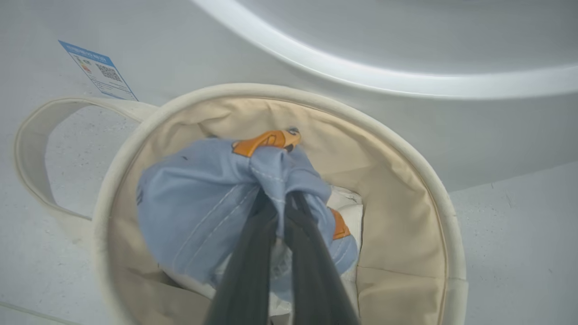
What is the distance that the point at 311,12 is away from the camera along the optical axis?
6.54 inches

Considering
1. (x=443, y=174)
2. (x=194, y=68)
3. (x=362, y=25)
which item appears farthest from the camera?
(x=443, y=174)

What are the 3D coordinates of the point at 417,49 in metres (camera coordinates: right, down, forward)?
(0.102, -0.085, 0.170)

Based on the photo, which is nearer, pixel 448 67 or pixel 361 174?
pixel 448 67

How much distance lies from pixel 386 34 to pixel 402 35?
0.011m

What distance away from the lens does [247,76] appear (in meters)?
0.216

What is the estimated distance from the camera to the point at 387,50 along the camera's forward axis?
0.584 ft

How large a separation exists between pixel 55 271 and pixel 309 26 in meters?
0.447

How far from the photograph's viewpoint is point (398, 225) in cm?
22.4

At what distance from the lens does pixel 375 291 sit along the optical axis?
224mm

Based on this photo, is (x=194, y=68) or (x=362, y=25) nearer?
(x=362, y=25)

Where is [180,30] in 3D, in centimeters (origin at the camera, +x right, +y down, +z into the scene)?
(-9.1, -11.0, 18.8)

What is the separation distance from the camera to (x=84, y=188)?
0.334 metres

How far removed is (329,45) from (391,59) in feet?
0.175

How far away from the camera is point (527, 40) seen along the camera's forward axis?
0.140 m

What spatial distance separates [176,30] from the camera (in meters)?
0.188

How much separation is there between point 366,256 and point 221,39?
268 mm

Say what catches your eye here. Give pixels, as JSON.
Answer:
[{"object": "basket", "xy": [407, 216]}, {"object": "blue sticker", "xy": [97, 70]}, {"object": "light blue garment", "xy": [199, 203]}]
